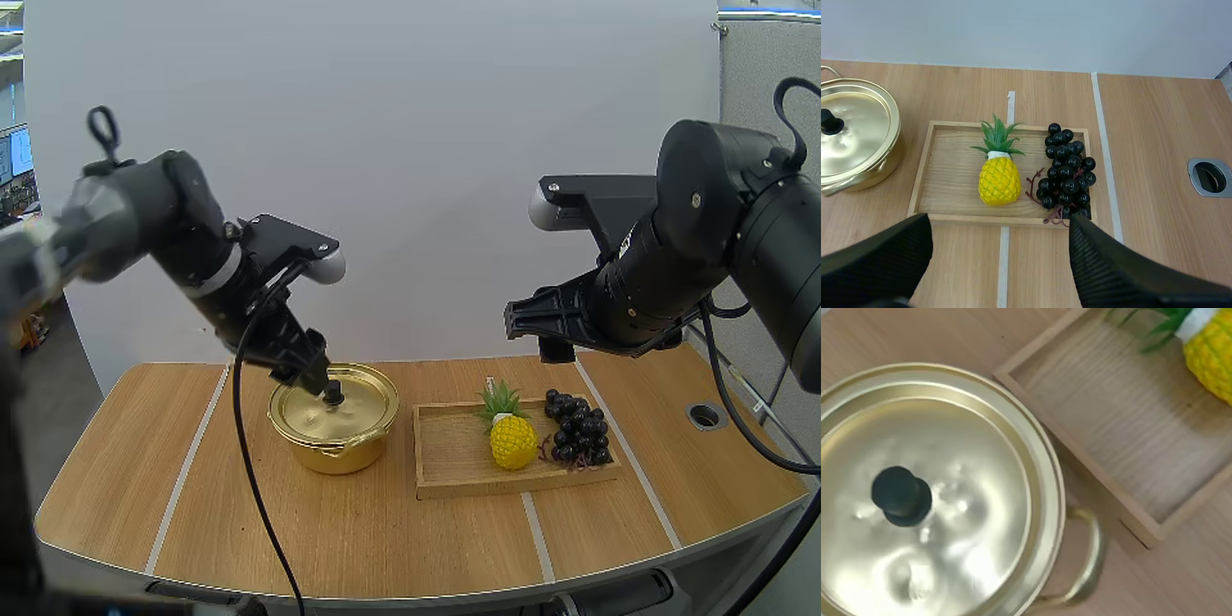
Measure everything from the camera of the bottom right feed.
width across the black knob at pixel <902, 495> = 1.3 in.
